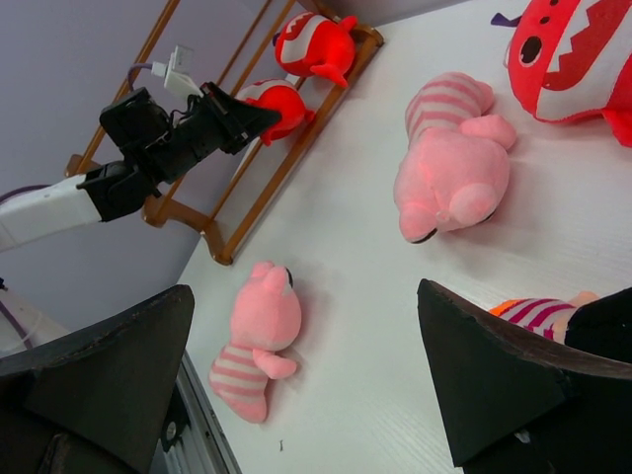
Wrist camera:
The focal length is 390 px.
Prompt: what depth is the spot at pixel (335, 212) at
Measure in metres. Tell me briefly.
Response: Seen from the camera, the spot at pixel (335, 212) lies at a depth of 0.566 m.

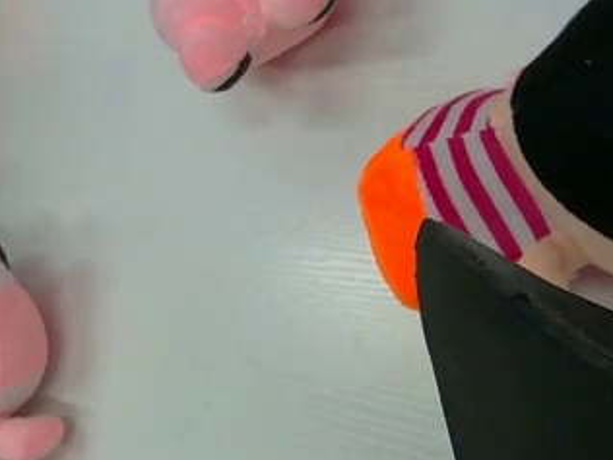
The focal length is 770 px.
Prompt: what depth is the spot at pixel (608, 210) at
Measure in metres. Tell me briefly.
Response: Seen from the camera, the spot at pixel (608, 210) lies at a depth of 0.238 m.

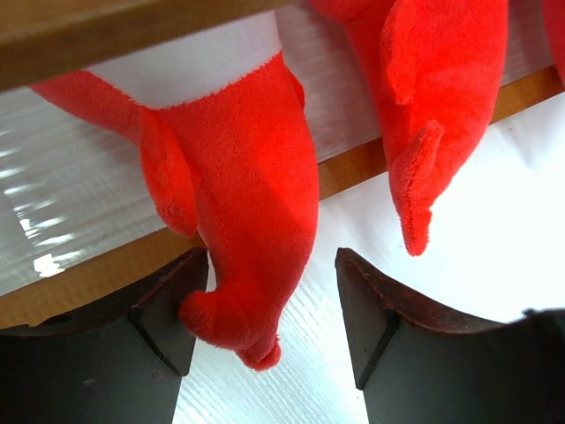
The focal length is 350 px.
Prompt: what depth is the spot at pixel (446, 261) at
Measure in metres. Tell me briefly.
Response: Seen from the camera, the spot at pixel (446, 261) lies at a depth of 0.238 m.

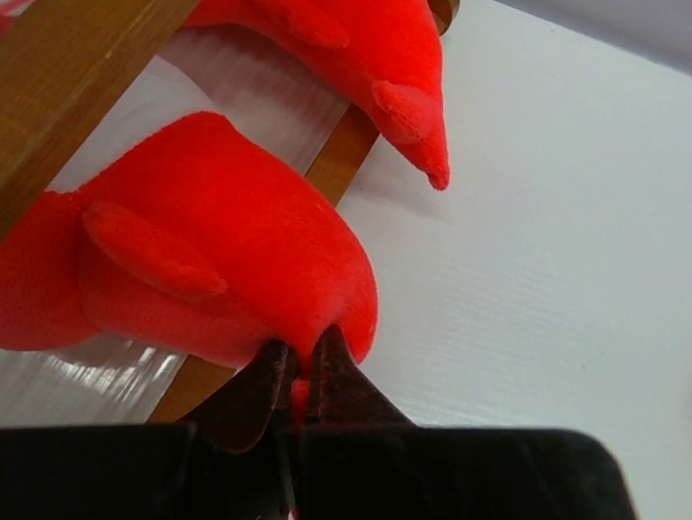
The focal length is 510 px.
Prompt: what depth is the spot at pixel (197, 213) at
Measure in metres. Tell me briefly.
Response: Seen from the camera, the spot at pixel (197, 213) lies at a depth of 0.130 m.

